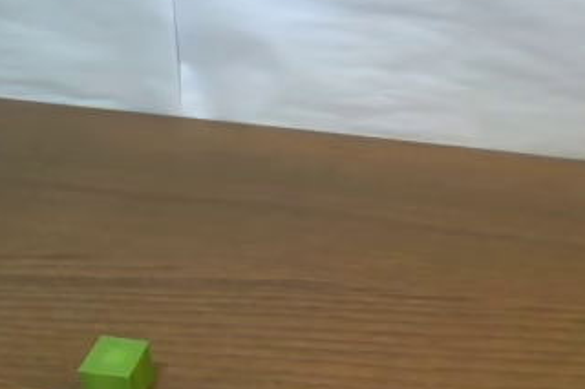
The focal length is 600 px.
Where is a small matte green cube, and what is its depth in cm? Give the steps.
Location: (114, 371)
Edge pixels: (79, 373), (152, 373)
Span in pixels = 152 − 79 = 73 px
Actual span ≈ 3.5 cm
Distance from the camera = focal length × actual span / span in pixels = 600 × 3.5 / 73 = 28.8 cm
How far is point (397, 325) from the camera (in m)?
0.379
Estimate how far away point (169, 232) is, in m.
0.446
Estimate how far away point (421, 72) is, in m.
0.585
